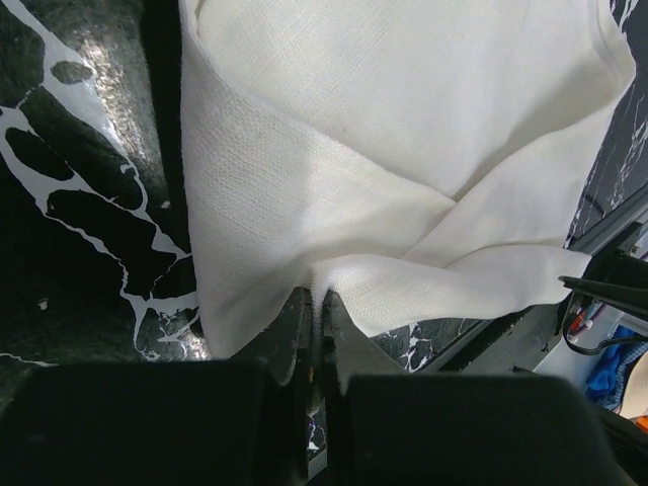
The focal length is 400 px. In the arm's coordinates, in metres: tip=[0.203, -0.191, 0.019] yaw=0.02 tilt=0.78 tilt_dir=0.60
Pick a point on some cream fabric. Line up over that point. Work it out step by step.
Cream fabric: at (390, 154)
Spot straight below the gripper: (301, 284)
Error right in the image ≈ 0.046 m
Error up in the image ≈ 0.046 m
Image right, in the arm's axes = (cos(yaw), sin(yaw)) = (cos(0.02), sin(0.02)) = (1.000, 0.020)
Image up, in the arm's axes = (-sin(yaw), cos(yaw)) = (-0.020, 1.000)
Move = error right × image right + error up × image up = 0.046 × (1.000, 0.020) + 0.046 × (-0.020, 1.000) = (0.045, 0.047) m
Target = tip + move = (0.203, -0.191) + (0.045, 0.047) = (0.248, -0.144) m
Distance to move = √(0.045² + 0.047²) = 0.065 m
Lined up already (within 0.02 m)? 0.065 ≥ 0.02, so no
